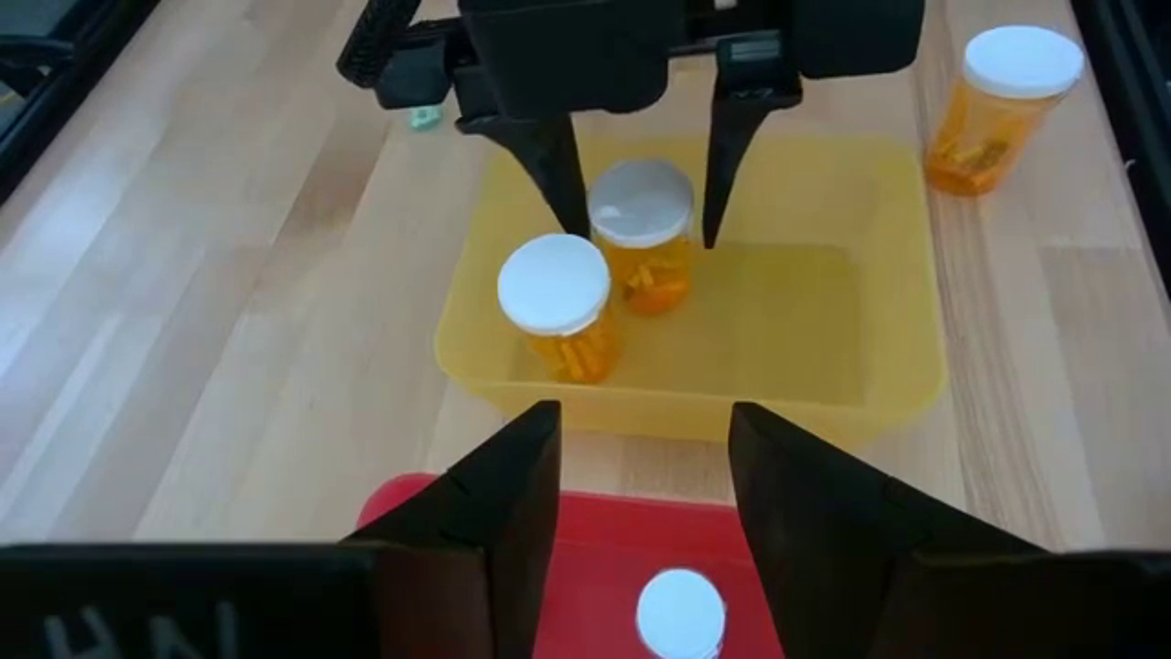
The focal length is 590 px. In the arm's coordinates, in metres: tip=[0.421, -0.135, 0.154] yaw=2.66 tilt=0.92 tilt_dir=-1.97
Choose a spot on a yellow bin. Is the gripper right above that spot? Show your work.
Yellow bin: at (798, 332)
Spot straight below the gripper: (662, 590)
Gap right in the picture ~ 0.074 m
Gap up in the picture ~ 0.112 m
Picture right, in the arm's axes = (cos(yaw), sin(yaw)) = (cos(2.66), sin(2.66)) = (-0.886, 0.463)
Picture up, in the arm's axes = (-sin(yaw), cos(yaw)) = (-0.463, -0.886)
Move = gap right * picture right + gap up * picture up = 0.074 * (-0.886, 0.463) + 0.112 * (-0.463, -0.886) = (-0.117, -0.065) m
Goal = tip + move = (0.421, -0.135) + (-0.117, -0.065) = (0.304, -0.200) m
Distance to move = sqrt((-0.117)**2 + (-0.065)**2) = 0.134 m
Lined up (within 0.02 m)? 0.134 >= 0.02, so no
